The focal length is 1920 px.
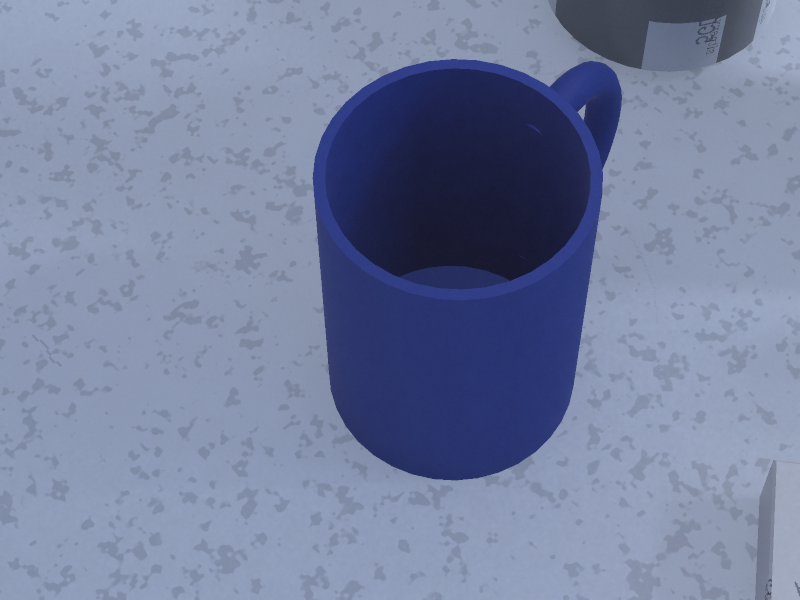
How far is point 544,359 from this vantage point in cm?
50.0

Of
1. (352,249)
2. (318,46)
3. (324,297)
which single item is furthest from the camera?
(318,46)

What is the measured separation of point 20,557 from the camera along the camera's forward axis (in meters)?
0.533

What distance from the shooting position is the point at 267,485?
54.4 centimetres

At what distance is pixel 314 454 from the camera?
548 millimetres

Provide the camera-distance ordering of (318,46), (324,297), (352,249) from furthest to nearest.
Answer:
(318,46) > (324,297) > (352,249)

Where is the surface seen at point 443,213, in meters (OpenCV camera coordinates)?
(0.012, -0.025, 0.550)

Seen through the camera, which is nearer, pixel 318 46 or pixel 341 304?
pixel 341 304

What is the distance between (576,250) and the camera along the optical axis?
46.4cm

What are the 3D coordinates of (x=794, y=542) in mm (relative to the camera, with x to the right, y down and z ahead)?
(104, 64, 506)

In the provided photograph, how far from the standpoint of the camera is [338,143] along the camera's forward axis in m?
0.487

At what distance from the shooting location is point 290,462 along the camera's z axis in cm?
54.7

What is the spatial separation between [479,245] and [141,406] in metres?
0.109

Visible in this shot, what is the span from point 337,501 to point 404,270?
0.075 meters

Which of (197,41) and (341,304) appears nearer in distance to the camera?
(341,304)

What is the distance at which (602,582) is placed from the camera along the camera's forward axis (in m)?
0.528

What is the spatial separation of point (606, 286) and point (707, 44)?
3.39 inches

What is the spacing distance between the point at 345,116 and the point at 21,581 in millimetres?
160

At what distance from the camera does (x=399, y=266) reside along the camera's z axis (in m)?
0.568

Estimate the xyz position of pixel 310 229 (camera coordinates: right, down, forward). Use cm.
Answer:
(-2.7, -2.2, 58.7)

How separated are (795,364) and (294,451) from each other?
5.84 inches

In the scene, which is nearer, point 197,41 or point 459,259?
point 459,259

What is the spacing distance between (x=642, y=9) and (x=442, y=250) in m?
0.097
